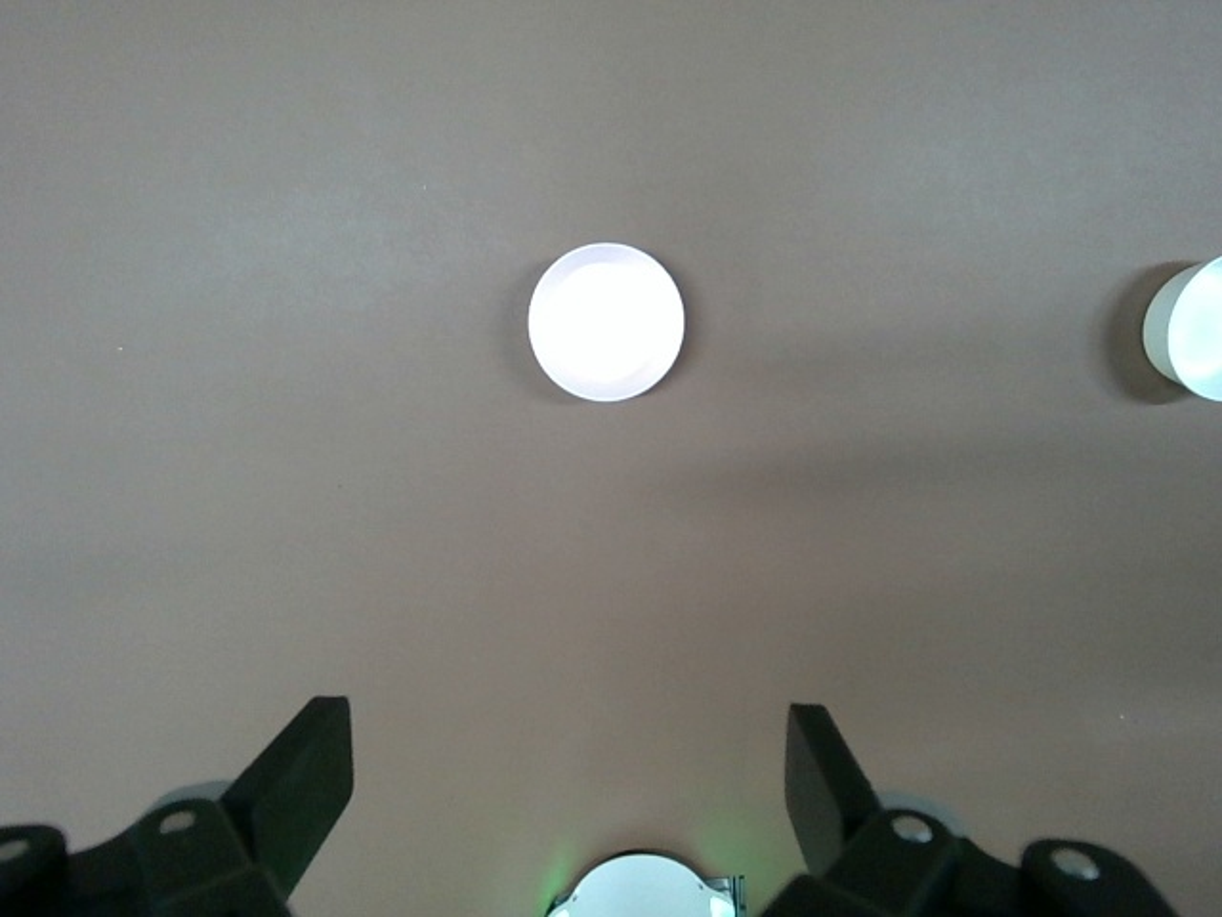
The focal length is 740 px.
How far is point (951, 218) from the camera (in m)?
0.587
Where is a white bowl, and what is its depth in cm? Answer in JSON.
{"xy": [1192, 327], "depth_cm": 56.4}
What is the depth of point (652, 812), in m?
0.697
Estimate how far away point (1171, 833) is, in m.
0.710
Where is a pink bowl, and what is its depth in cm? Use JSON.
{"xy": [606, 319], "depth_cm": 59.2}
